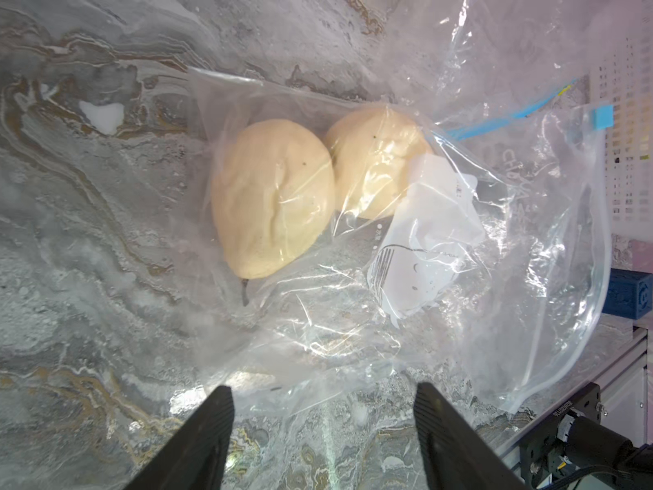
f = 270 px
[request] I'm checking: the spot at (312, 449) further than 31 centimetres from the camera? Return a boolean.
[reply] False
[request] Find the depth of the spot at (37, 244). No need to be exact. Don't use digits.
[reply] Fifteen centimetres.
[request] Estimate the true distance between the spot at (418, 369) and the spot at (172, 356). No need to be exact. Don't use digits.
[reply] Twenty-three centimetres.
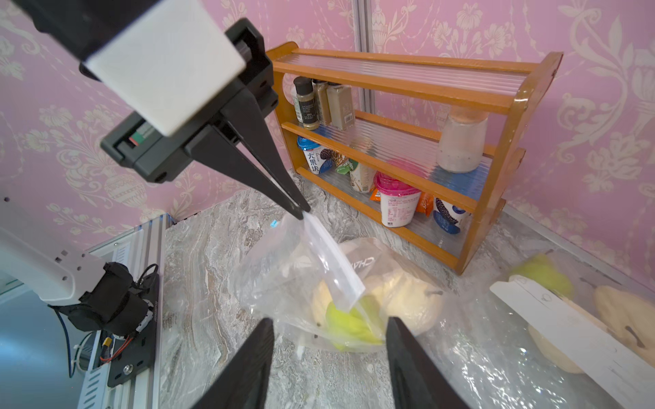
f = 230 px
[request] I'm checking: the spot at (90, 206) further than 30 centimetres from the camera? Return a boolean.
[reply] True
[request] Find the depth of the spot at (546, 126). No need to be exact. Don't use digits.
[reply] Thirty-nine centimetres.
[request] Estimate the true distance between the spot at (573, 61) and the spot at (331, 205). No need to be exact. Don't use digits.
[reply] Forty-seven centimetres.
